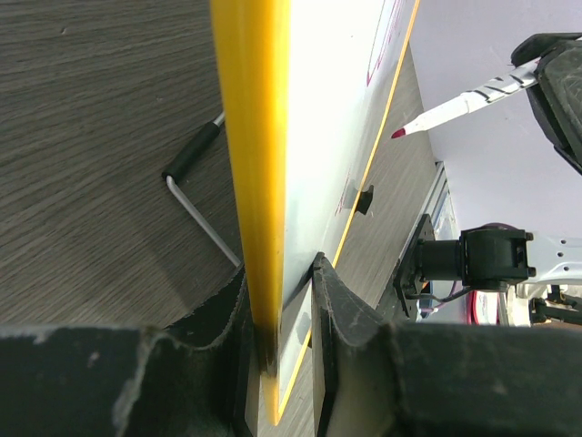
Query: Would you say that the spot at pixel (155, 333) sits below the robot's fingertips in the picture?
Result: yes
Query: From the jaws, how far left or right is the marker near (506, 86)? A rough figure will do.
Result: 10 cm to the right
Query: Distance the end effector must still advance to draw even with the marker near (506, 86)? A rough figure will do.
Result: ~6 cm
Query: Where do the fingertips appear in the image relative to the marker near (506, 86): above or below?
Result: below
